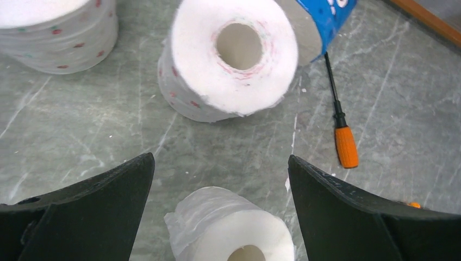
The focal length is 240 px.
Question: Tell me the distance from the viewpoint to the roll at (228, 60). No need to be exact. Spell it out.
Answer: nineteen centimetres

